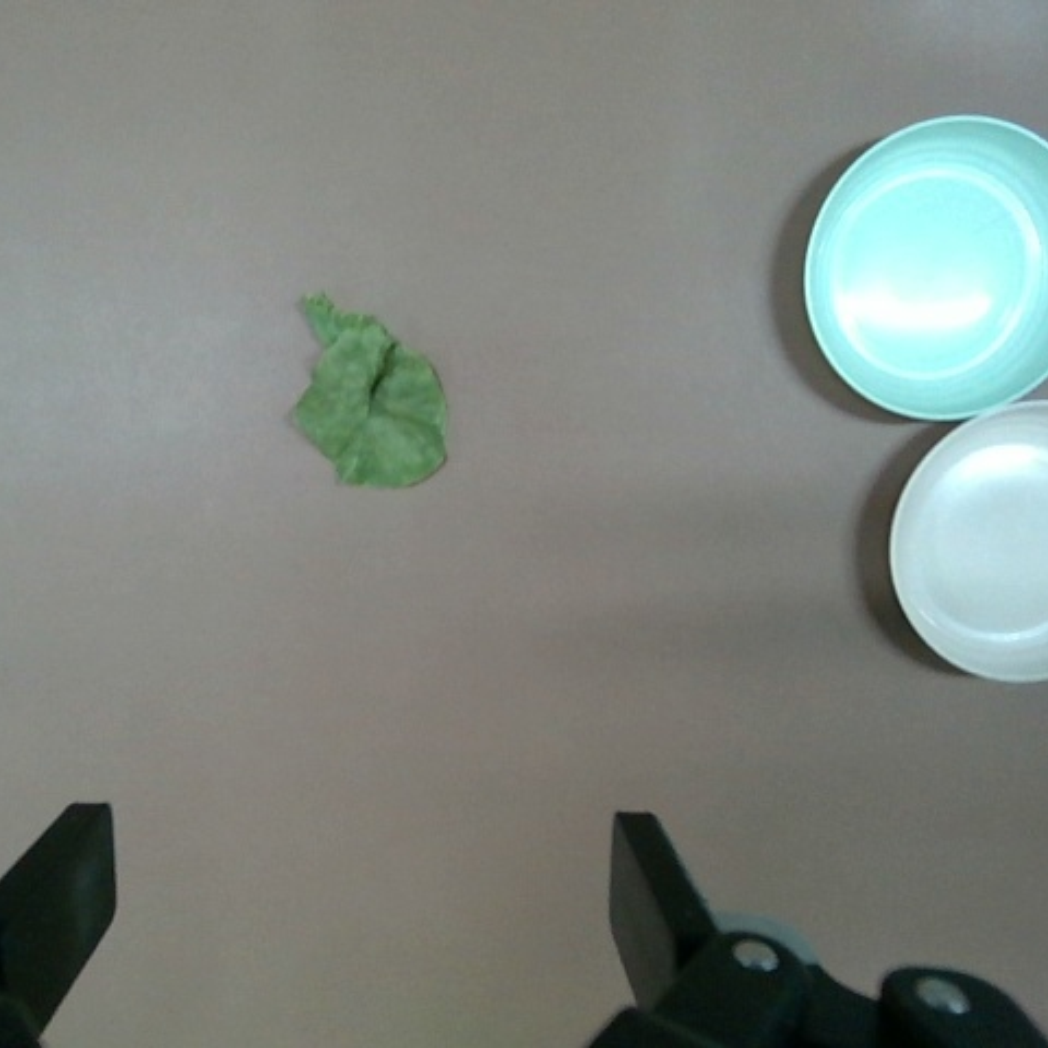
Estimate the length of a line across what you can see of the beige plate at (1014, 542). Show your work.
True size ≈ 19.3 cm
Opposite edges: (998, 409), (998, 680)
Apparent size = 680 − 409 = 271 px
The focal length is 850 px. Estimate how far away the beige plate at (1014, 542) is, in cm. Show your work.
Distance from the camera = focal length × true size ÷ apparent size = 850 × 19.3 ÷ 271 = 60.5 cm
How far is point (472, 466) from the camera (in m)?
0.609
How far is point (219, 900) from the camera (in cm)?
65.3
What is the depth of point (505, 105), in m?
0.578
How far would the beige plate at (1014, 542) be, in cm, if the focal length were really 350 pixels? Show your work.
Distance from the camera = focal length × true size ÷ apparent size = 350 × 19.3 ÷ 271 = 24.9 cm
